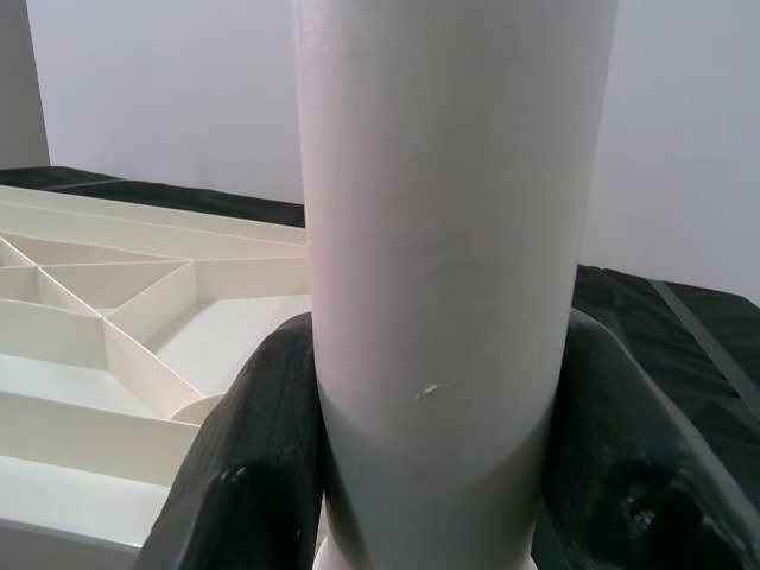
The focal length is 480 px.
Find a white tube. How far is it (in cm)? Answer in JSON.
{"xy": [449, 112], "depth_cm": 5.2}
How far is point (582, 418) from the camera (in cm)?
6.1
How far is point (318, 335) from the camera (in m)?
0.066
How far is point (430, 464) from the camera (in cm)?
6.3
